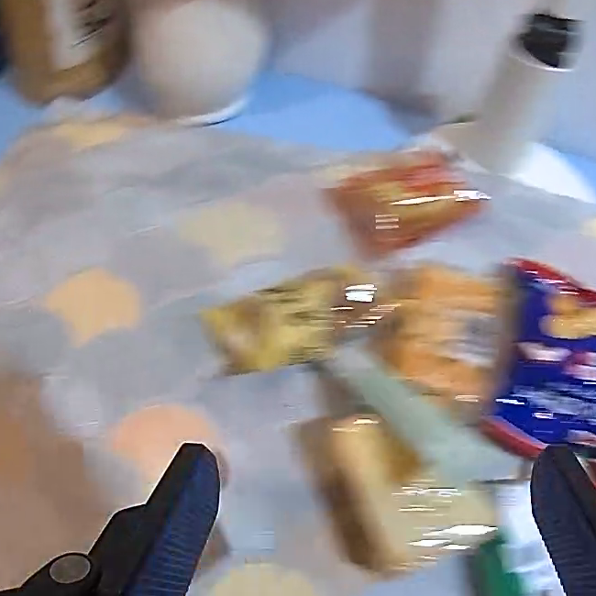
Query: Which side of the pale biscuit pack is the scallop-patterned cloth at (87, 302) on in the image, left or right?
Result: Left
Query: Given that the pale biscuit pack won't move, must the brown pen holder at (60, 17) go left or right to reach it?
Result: Right
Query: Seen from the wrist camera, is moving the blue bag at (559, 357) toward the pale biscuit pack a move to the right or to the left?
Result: Left
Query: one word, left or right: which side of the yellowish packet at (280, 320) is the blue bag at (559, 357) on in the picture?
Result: Right
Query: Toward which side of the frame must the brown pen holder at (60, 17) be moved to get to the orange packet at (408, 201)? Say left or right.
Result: Right
